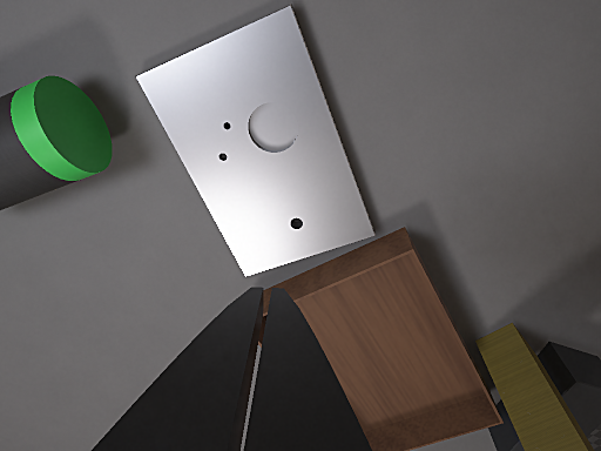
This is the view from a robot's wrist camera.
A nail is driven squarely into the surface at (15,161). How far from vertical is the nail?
About 8 degrees.
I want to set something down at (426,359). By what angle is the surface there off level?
About 0 degrees.
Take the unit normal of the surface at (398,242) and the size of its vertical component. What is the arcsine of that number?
About 0 degrees.
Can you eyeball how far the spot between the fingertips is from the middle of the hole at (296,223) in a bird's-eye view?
About 0.05 m.
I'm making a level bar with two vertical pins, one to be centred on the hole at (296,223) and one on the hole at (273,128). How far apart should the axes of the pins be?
About 0.07 m.
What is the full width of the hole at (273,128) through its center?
About 0.03 m.
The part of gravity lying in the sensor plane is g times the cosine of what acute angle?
About 62 degrees.
